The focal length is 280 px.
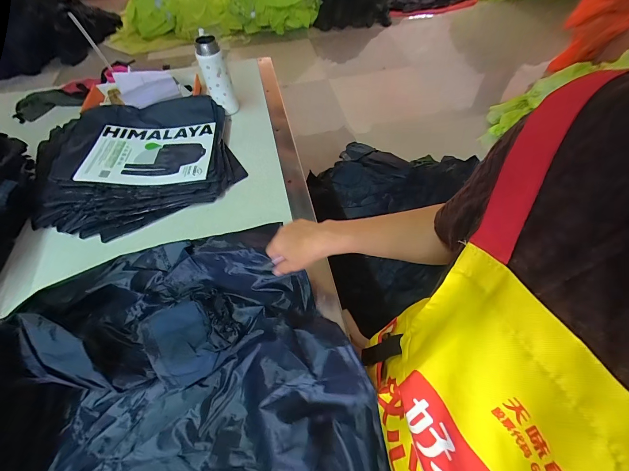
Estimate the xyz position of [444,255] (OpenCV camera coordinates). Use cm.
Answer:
(18.2, 2.8, 39.8)

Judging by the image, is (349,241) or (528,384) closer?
(528,384)

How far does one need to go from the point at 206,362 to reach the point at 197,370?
0.050ft

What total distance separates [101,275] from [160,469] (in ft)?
1.06

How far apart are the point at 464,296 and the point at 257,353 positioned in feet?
1.08

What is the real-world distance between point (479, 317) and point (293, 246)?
0.870ft

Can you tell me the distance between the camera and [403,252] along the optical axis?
410 mm

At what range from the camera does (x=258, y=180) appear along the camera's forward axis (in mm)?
685

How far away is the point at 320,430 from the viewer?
1.265 feet

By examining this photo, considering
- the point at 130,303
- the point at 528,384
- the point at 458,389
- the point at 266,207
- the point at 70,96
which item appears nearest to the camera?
the point at 528,384

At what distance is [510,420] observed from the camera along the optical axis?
0.613 feet

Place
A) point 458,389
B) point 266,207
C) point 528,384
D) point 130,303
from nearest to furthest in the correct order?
point 528,384, point 458,389, point 130,303, point 266,207

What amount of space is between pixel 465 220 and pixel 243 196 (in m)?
0.52

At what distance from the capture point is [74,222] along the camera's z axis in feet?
2.01

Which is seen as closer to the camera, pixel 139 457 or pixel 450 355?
pixel 450 355

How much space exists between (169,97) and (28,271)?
0.55 meters

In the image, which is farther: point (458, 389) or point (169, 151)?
point (169, 151)

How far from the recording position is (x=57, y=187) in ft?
2.04

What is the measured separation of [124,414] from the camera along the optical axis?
0.42 metres

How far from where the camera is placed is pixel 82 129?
2.409 feet

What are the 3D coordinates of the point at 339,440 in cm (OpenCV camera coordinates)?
(3.6, 29.3, 40.5)

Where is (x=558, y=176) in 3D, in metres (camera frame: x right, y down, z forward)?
(0.145, -0.035, 0.169)

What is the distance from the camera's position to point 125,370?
440 millimetres
